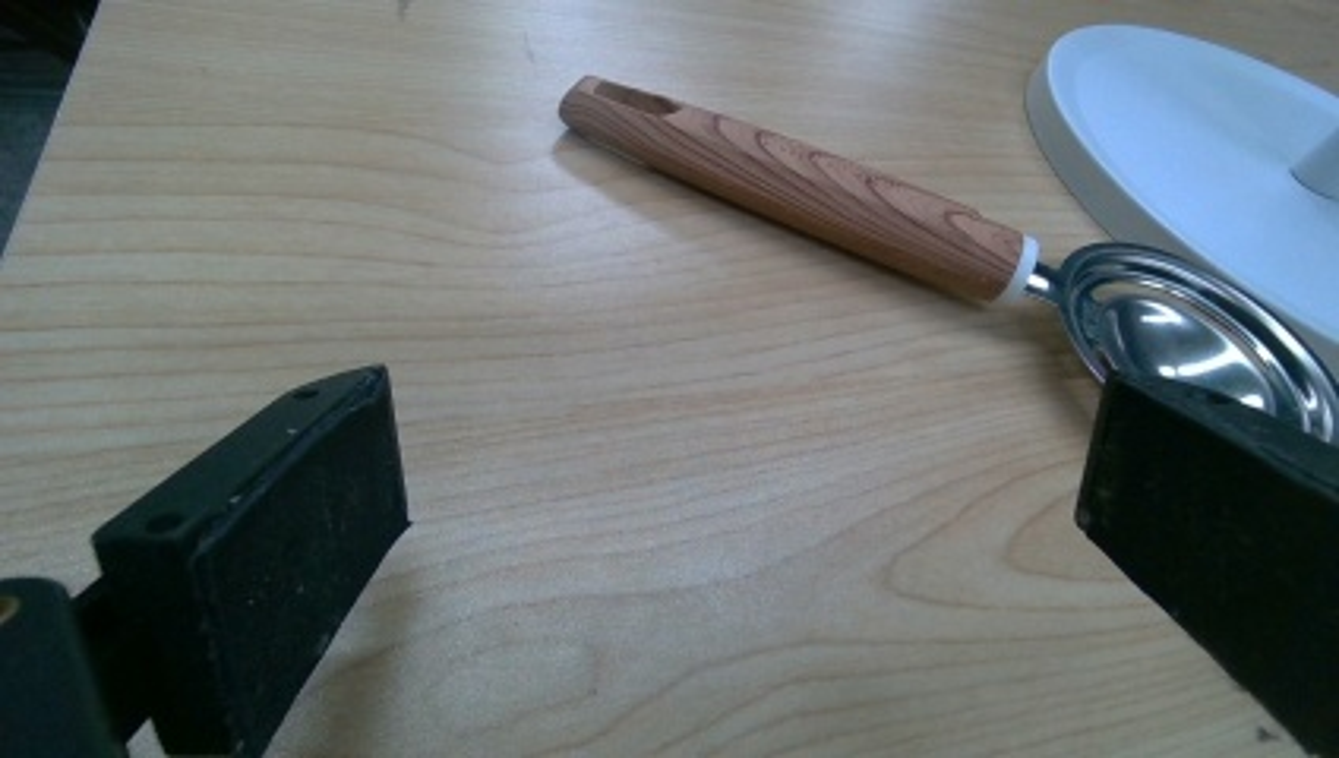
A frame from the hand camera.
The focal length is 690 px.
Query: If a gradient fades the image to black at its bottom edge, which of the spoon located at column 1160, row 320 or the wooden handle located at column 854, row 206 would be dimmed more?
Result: the spoon
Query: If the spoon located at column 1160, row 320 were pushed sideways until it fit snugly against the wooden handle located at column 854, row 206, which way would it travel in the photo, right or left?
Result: left
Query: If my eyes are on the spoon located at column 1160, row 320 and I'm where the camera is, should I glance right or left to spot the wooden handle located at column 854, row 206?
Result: left
